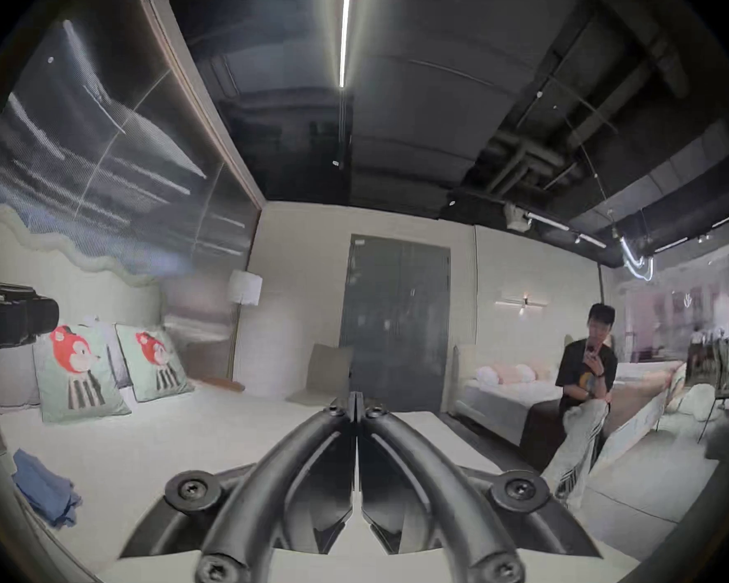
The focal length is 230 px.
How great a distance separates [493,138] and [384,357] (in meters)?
3.376

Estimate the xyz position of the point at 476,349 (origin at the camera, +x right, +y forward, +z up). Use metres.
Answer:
(1.475, 2.799, -0.766)

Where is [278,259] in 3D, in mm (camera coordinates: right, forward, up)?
(-1164, 3001, 434)

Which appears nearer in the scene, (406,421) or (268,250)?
(406,421)

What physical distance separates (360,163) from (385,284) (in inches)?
60.60

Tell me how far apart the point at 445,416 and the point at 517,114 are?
408.6 cm

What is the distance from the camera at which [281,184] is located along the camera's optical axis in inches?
128.44

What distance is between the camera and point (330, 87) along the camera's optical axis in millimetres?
1907

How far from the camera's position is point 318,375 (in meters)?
1.961

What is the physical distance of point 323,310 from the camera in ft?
9.585

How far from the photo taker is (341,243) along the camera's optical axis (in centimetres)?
312.2

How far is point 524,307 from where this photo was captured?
10.304ft

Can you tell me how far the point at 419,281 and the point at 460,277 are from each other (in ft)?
2.092

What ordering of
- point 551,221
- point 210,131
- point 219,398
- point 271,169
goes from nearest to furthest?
point 219,398, point 210,131, point 551,221, point 271,169

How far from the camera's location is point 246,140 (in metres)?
2.960

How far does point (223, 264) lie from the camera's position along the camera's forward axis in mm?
2298

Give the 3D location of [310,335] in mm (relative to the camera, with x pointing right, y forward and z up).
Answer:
(-674, 2841, -556)

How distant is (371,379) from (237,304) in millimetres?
1960

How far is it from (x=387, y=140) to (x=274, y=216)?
195.6 centimetres

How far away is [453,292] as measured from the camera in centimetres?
312.0

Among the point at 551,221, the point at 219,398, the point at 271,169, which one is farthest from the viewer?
the point at 271,169

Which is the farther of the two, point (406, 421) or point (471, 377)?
point (471, 377)

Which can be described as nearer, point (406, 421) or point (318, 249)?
point (406, 421)
